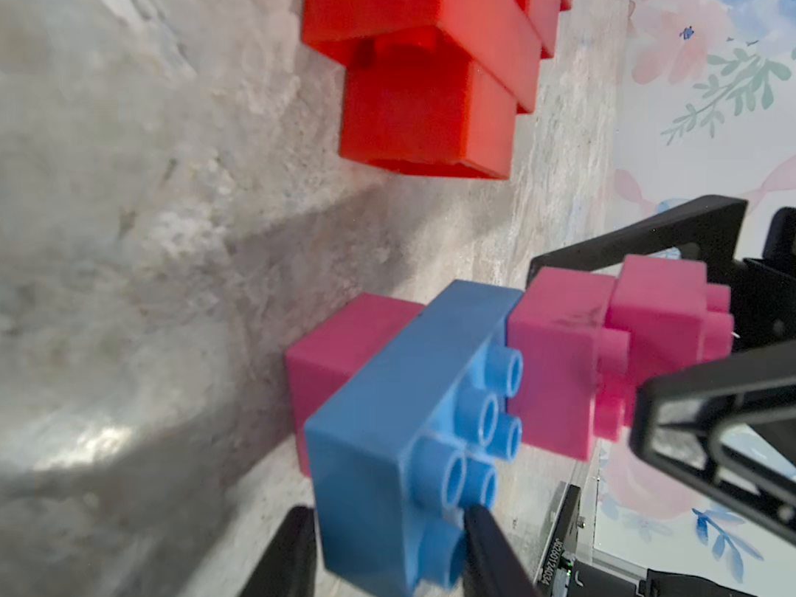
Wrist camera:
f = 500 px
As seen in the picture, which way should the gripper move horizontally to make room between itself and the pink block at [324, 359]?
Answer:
right
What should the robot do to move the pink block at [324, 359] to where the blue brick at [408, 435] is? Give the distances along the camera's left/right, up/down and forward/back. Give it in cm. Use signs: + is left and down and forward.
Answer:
[-1.6, 0.6, -2.3]
